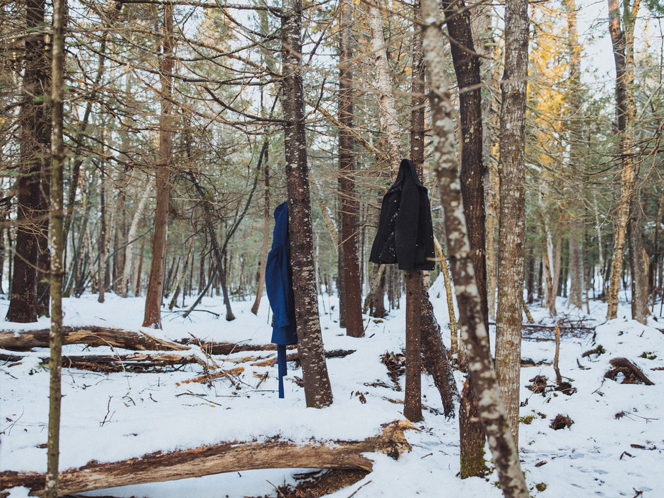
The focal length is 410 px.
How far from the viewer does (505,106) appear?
319 cm

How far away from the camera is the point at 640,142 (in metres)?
4.75

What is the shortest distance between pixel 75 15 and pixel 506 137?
486 cm

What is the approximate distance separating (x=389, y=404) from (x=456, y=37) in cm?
384

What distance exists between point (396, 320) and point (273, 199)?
649 centimetres

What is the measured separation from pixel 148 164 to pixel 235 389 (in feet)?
10.9

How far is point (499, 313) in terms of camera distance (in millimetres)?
3226

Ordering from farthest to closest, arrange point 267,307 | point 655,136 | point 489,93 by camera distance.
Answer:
point 267,307
point 489,93
point 655,136

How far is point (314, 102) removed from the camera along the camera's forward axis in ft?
16.3

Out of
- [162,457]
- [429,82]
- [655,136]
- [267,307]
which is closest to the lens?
[429,82]

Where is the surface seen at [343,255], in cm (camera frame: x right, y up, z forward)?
(25, -16, 948)

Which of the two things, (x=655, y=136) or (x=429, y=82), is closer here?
(x=429, y=82)

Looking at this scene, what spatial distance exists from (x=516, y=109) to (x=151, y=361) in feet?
17.9

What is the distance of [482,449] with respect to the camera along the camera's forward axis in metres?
3.32

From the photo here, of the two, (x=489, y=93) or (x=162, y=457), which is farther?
(x=489, y=93)

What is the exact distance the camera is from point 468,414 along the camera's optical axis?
131 inches

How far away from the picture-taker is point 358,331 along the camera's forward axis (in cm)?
847

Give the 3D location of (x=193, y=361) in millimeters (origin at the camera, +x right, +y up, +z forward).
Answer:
(-2021, -1632, 5969)

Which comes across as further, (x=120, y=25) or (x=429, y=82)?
(x=120, y=25)

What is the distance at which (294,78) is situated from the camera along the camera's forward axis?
14.3 ft

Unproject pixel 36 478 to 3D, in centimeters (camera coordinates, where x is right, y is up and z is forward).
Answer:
(-200, -155, 275)

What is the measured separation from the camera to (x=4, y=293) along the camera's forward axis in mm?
19059

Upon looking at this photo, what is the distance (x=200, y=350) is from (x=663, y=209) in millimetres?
16693
